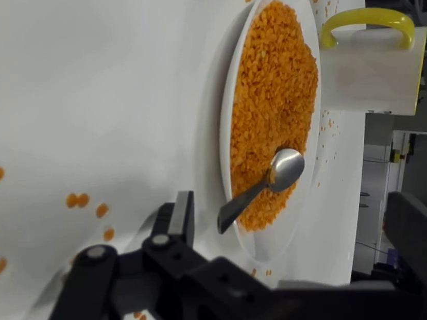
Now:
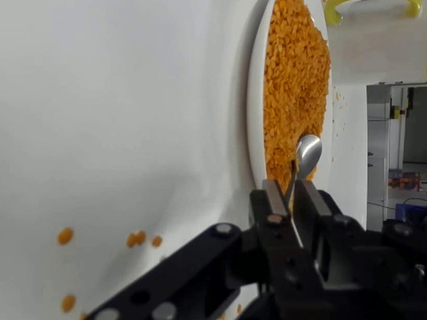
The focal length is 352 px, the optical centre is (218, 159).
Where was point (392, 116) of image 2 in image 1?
[392, 159]
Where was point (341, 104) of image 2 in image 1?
[334, 133]
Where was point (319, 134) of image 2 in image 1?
[301, 151]
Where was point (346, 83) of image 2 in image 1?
[338, 109]
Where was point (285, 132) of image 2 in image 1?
[261, 138]
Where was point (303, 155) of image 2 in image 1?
[278, 166]
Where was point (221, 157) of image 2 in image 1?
[186, 148]
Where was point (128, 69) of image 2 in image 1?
[87, 32]
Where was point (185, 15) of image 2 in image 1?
out of view
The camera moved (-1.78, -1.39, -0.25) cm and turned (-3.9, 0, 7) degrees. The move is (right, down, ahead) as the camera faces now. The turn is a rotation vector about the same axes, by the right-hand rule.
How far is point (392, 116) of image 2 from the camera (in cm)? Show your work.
Match in image 1: (392, 159)
Lens distortion: small
Without the rotation = (392, 159) rotated by (3.9, 0, -7) degrees = (390, 114)
Disparity in x = 390 − 392 = -2 px, too small to triangulate
Depth by eye ≈ 225.0 cm
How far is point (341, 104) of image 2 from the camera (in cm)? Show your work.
Match in image 1: (334, 133)
Lens distortion: small
Without the rotation = (334, 133) rotated by (3.9, 0, -7) degrees = (329, 95)
Disparity in x = 329 − 341 = -12 px
Pixels from centre = 329 − 218 = 111 px
Depth = (focal length × move right − pixels from centre × move ahead) / disparity = (352 × (-1.78) − 111 × (-0.25)) / (-12) = (-626.56 − (-27.75)) / (-12) = -598.81 / (-12) = 49.9 cm
